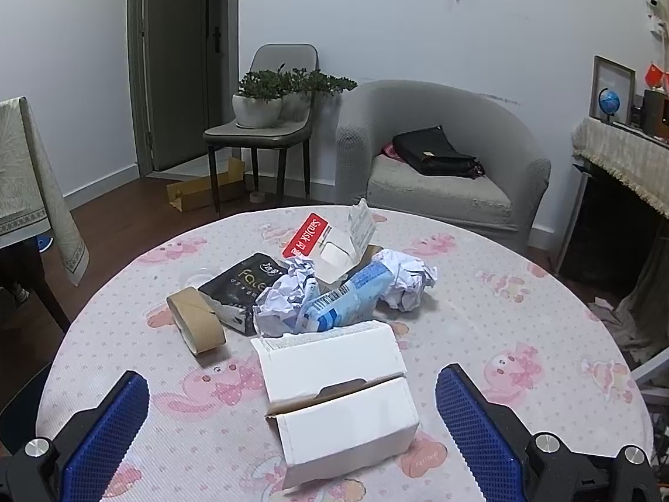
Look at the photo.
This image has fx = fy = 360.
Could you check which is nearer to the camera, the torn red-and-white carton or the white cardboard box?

white cardboard box

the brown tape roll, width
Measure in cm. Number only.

2.6

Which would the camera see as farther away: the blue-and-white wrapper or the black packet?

black packet

